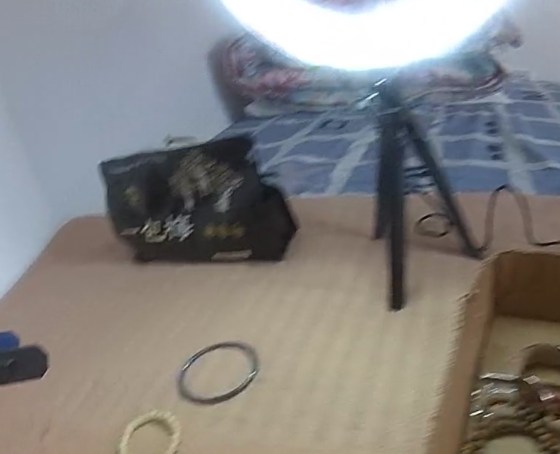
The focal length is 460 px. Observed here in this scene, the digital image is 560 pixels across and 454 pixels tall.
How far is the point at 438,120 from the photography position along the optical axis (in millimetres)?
965

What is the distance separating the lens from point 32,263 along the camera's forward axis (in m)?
0.713

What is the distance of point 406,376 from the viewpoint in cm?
32.0

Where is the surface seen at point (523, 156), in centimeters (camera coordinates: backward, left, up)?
(-70.9, -40.8, 14.4)

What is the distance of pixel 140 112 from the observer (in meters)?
0.977

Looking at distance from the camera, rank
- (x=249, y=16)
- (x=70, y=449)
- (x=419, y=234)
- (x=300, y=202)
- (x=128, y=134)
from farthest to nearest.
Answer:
1. (x=128, y=134)
2. (x=300, y=202)
3. (x=419, y=234)
4. (x=249, y=16)
5. (x=70, y=449)

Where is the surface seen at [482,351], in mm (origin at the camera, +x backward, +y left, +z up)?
(-310, -152, -89)

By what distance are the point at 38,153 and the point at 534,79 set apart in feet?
4.791

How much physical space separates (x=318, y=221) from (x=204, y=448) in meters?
0.344

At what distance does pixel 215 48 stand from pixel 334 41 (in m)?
0.958

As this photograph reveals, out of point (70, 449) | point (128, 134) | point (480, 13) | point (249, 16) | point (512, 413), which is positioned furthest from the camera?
point (128, 134)

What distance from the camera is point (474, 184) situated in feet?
2.049

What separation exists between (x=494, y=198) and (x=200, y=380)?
0.421m

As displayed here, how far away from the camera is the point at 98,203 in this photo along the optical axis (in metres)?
0.866

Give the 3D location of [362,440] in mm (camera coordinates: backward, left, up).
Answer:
(-276, -54, -140)

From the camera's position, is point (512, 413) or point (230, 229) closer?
point (512, 413)

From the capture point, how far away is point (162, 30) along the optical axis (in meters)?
1.021

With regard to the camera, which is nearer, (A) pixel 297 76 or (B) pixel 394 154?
(B) pixel 394 154

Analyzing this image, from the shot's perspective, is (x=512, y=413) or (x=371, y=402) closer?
(x=512, y=413)

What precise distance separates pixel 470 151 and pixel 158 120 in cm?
67.5

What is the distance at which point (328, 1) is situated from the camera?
36.2cm

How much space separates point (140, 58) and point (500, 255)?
2.956ft

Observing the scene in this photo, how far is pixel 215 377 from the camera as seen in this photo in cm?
36.7
